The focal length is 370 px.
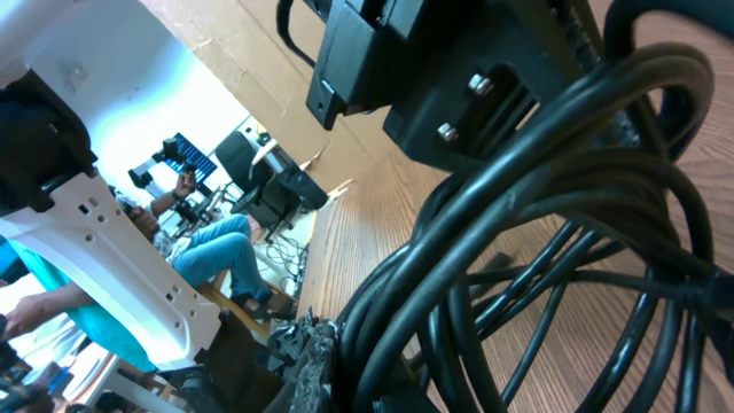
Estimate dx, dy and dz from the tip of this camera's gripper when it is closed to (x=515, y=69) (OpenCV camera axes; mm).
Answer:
(44, -74, 13)

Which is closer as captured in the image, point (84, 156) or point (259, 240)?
point (84, 156)

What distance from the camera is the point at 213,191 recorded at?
273.3cm

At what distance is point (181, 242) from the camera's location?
1.757m

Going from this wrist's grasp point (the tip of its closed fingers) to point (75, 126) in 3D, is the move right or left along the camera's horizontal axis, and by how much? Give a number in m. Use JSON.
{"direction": "left", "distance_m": 0.235}

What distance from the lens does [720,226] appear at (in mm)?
281

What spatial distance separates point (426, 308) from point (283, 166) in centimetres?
355.2

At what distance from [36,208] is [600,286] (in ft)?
1.463

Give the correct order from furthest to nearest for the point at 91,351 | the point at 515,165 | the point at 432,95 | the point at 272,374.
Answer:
the point at 91,351 > the point at 272,374 > the point at 432,95 > the point at 515,165

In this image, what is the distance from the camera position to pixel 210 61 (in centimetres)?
78.6

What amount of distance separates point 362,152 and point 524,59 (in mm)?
791

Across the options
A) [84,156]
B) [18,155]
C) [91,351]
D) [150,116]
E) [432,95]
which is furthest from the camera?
[150,116]

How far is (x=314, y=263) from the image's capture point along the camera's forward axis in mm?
749

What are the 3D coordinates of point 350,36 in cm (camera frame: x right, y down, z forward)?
(-0.4, -5.0, 10.9)

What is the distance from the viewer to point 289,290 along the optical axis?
2.439 meters

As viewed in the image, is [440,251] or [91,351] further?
[91,351]

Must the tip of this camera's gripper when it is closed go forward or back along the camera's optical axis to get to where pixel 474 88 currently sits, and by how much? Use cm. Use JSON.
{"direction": "forward", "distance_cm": 2.2}

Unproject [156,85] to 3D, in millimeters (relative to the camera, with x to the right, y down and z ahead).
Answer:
(-1910, -1097, 3396)

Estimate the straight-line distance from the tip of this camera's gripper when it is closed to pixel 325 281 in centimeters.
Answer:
57.8

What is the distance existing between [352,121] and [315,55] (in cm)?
16.0

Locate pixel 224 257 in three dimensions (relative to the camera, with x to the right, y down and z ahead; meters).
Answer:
(-0.625, 0.235, 1.657)

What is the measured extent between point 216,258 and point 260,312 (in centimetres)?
43.0

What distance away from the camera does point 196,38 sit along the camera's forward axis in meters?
0.765

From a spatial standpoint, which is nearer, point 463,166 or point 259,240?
point 463,166

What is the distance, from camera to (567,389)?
0.274m

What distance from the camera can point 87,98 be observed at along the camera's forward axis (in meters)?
3.371

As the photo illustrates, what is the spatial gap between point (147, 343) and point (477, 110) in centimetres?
37.5
